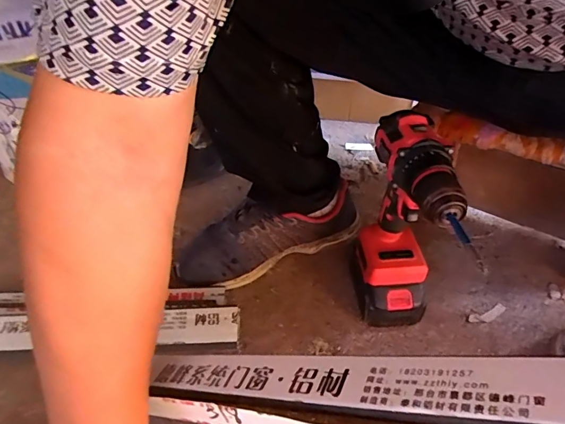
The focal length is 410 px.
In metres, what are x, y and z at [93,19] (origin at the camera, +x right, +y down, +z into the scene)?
(-0.086, -0.088, 0.189)

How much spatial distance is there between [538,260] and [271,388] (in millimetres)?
518

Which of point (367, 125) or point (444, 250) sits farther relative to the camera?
point (367, 125)

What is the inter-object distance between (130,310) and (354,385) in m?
0.140

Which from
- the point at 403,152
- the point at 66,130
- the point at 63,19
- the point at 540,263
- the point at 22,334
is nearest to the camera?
the point at 63,19

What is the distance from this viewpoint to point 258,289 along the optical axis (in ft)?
1.880

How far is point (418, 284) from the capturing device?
498mm

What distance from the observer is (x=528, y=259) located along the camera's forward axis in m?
0.599

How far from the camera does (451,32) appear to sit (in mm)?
356

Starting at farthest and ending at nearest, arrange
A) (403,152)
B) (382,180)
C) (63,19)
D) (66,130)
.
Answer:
(382,180) → (403,152) → (66,130) → (63,19)

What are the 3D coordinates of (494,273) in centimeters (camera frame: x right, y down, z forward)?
(30.1, 8.7, 58.6)

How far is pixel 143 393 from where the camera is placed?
27.5cm

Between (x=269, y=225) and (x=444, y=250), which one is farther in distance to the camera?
(x=444, y=250)

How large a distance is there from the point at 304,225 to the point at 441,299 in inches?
8.30

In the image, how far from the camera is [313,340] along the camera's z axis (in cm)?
51.4

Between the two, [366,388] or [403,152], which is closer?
[366,388]

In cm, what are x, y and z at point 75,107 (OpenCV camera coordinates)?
(-10.8, -5.5, 21.5)

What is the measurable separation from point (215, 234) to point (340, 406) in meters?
0.410

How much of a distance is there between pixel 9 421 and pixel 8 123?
43.9cm

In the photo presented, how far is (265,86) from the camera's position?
420 millimetres

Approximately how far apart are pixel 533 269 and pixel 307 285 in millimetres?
324

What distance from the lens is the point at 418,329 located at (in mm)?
523

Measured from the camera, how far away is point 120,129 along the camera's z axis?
22.8cm
